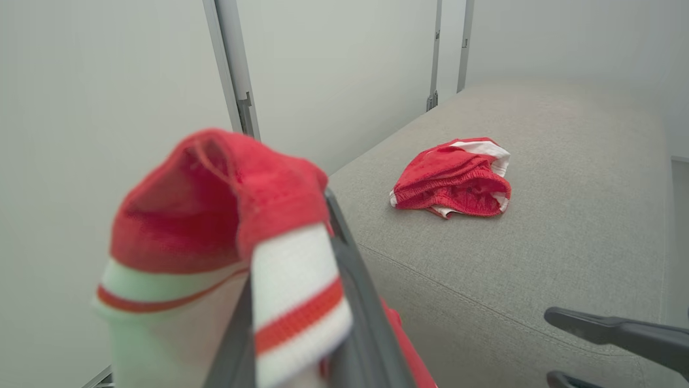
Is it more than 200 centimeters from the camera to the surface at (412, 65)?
No
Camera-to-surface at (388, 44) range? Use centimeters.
108.6
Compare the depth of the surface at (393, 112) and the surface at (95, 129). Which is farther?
surface at (393, 112)
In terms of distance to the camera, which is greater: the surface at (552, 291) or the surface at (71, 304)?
surface at (71, 304)
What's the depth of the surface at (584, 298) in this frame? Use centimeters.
37.8
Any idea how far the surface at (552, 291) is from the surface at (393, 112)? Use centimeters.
98.8
